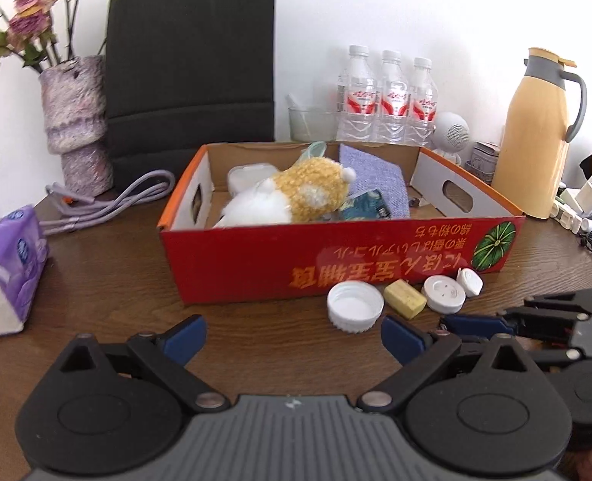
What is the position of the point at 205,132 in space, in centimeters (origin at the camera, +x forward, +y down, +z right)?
(36.3, -15.1, -12.5)

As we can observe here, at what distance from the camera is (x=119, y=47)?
27.4cm

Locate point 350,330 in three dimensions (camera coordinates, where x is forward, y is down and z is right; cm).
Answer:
(19.2, 6.3, 3.9)

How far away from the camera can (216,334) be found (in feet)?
0.617

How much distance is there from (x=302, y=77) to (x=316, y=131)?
0.110 m

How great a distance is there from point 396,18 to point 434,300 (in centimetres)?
49.3

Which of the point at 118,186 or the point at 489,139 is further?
the point at 489,139

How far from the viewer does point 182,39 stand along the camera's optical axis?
0.290 m

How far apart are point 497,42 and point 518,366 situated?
2.322 ft

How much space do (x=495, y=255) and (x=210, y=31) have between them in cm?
43.0

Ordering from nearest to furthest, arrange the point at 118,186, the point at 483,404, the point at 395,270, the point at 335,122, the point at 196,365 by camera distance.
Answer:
the point at 483,404, the point at 196,365, the point at 395,270, the point at 118,186, the point at 335,122

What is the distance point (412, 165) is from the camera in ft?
1.358

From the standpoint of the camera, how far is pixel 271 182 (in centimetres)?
19.7

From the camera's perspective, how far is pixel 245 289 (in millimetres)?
206

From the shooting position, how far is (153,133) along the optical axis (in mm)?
351

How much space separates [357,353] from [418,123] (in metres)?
0.432

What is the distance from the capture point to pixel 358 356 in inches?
6.93

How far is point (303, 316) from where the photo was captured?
0.206 metres

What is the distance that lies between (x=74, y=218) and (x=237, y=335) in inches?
12.43

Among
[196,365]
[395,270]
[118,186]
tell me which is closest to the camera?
[196,365]

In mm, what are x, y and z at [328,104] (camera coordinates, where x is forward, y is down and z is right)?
(468, -244, 59)

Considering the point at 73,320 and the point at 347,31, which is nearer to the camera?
the point at 73,320

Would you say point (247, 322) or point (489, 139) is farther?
point (489, 139)
